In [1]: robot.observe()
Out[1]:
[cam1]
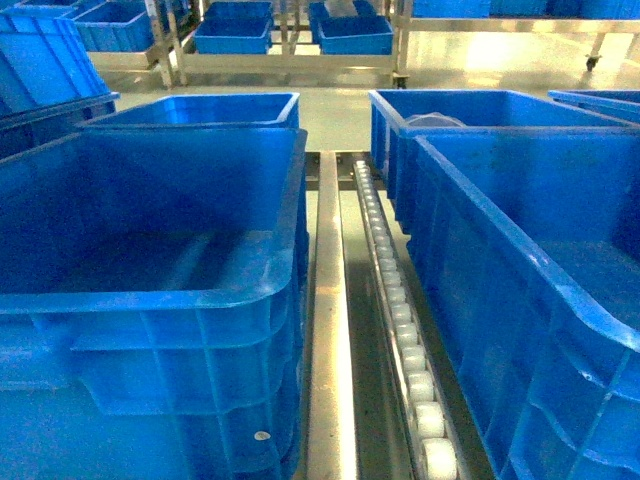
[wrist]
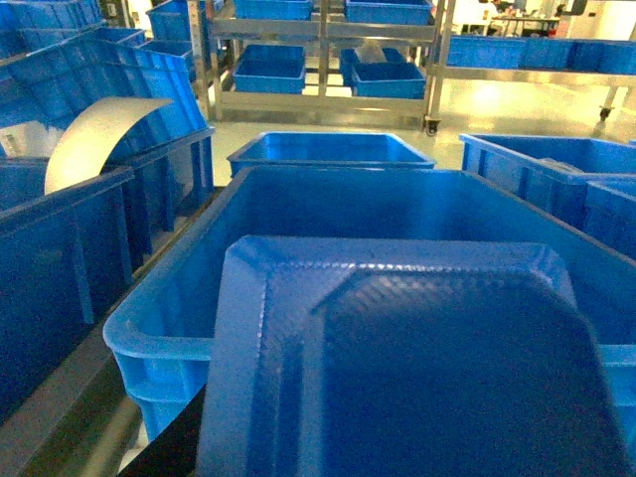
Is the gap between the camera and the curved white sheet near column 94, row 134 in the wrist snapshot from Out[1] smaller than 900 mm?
yes
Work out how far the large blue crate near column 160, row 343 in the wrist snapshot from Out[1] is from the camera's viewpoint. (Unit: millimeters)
176 mm
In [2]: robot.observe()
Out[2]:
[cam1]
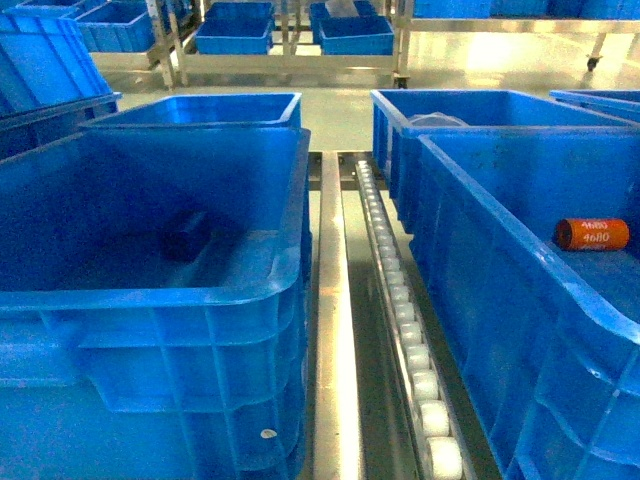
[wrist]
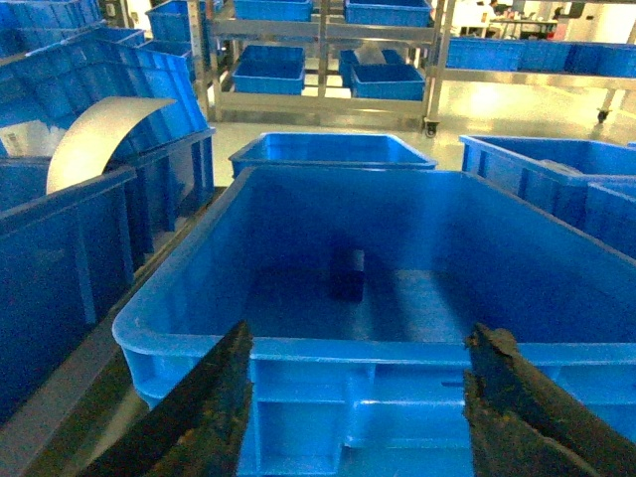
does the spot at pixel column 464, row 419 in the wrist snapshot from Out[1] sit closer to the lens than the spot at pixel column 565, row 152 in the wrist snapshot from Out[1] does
yes
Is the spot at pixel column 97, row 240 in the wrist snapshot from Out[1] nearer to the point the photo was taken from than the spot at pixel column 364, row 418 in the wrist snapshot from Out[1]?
no
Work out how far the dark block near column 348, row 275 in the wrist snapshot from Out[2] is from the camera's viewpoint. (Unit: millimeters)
527 mm
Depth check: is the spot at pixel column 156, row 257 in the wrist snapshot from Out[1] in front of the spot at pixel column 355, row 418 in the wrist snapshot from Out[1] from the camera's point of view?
no
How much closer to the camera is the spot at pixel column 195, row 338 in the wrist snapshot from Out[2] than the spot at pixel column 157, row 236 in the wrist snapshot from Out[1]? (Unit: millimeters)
514 mm
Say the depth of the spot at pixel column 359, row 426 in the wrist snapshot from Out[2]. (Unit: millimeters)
179 mm
